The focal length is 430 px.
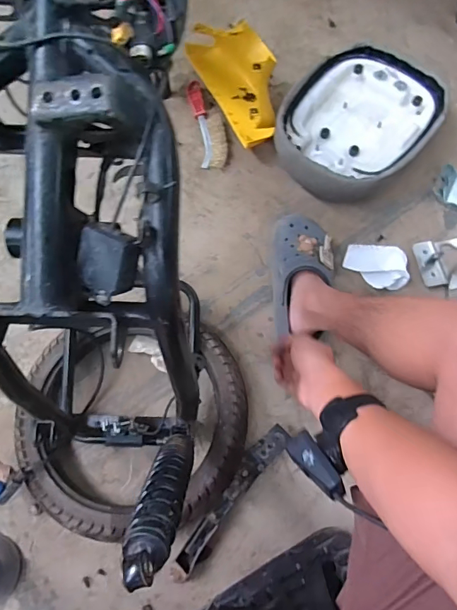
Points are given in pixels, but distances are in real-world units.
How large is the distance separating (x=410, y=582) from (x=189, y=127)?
0.879 metres

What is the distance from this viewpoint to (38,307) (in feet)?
1.171

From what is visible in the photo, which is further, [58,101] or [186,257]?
[186,257]

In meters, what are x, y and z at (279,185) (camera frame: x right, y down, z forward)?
(0.105, -0.245, 0.890)

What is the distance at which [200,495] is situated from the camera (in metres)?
0.648

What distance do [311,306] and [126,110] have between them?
451 millimetres

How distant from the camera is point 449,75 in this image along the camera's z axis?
98.5cm

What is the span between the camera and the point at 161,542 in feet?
1.238

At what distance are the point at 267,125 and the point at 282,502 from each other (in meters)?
0.694

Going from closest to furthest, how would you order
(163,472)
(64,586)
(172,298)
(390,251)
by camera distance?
(172,298), (163,472), (64,586), (390,251)

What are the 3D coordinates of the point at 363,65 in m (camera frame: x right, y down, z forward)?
(0.282, -0.500, 0.907)

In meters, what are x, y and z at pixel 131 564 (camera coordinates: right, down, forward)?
(-0.076, 0.203, 0.340)

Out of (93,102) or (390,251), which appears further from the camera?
(390,251)

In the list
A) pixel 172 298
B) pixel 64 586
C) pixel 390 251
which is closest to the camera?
pixel 172 298

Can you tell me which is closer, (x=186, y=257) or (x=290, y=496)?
(x=290, y=496)

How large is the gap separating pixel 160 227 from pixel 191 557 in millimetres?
528

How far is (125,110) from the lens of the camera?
1.100 feet

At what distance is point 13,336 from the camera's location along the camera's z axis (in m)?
0.793

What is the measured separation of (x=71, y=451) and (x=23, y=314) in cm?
44.9

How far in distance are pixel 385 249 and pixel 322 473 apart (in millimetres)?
534

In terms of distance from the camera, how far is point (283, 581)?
563mm

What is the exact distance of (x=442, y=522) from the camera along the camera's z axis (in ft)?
0.985

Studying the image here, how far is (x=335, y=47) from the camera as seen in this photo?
103.1 cm
